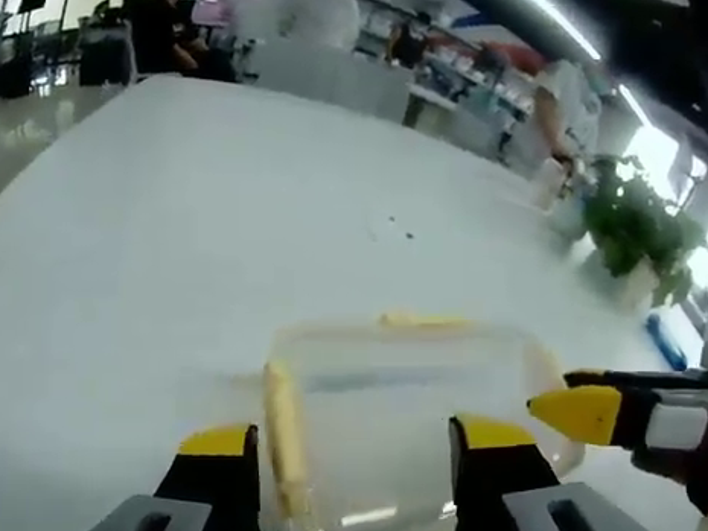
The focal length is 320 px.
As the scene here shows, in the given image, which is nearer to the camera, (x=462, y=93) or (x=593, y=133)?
(x=593, y=133)

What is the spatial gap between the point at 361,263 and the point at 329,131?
40.1cm

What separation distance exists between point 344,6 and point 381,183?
6.518ft

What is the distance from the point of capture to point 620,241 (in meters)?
0.512

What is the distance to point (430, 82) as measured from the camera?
4.252 metres

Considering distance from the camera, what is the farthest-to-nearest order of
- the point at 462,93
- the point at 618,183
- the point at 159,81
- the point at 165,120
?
1. the point at 462,93
2. the point at 159,81
3. the point at 618,183
4. the point at 165,120

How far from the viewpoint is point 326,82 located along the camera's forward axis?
790mm

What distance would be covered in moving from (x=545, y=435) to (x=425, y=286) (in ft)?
0.619

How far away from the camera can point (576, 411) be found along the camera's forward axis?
10.7 centimetres

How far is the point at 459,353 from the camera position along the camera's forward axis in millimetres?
259

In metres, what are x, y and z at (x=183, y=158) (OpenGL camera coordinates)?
(-0.210, 0.132, -0.343)

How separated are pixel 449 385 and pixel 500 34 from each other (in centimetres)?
580.6

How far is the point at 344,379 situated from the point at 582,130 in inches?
64.51

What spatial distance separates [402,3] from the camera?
360.6 centimetres

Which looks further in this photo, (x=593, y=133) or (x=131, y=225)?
(x=593, y=133)

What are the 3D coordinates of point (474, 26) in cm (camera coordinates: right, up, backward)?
(190.7, 383.2, -384.1)

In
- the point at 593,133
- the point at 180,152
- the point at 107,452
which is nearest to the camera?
the point at 107,452

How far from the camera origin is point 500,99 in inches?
150.16

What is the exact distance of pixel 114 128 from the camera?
353 mm

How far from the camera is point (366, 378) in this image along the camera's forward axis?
0.211 m

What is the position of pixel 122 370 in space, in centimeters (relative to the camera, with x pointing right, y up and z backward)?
(-13.8, -6.2, -14.9)

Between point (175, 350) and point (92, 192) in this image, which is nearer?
point (175, 350)

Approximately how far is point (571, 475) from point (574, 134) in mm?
1536
